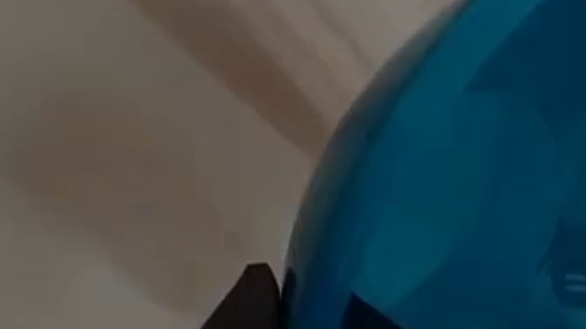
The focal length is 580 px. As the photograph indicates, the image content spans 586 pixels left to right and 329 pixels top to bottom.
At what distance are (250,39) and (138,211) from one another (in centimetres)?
7.0

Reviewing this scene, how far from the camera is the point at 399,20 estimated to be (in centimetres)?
22.5

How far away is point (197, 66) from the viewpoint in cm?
19.0

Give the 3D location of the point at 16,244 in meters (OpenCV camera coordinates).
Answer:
(-0.087, 0.025, 0.171)

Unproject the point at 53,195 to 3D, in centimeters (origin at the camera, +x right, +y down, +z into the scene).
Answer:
(-7.6, 1.0, 17.4)

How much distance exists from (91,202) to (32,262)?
0.087 feet

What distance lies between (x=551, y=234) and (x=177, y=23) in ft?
0.41

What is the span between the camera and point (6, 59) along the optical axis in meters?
0.16

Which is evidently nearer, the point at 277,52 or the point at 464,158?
the point at 464,158

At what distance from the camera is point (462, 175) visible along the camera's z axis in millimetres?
125

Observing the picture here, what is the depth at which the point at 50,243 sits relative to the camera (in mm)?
176

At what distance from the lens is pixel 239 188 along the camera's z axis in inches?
8.09

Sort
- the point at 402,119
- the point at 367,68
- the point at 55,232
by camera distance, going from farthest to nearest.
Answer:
the point at 367,68, the point at 55,232, the point at 402,119

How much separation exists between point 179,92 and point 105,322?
83 millimetres

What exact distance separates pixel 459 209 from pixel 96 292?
0.402ft

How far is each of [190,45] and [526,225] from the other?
0.11 m

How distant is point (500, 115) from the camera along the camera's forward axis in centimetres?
12.5

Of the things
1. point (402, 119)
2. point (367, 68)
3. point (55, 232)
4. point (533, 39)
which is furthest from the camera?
point (367, 68)

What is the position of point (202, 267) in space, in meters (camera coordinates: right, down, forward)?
(-0.033, 0.037, 0.204)

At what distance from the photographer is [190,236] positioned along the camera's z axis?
199 millimetres

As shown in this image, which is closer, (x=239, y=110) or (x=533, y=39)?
(x=533, y=39)

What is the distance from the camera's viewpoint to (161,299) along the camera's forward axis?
198mm

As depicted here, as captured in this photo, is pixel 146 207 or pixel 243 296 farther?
pixel 146 207
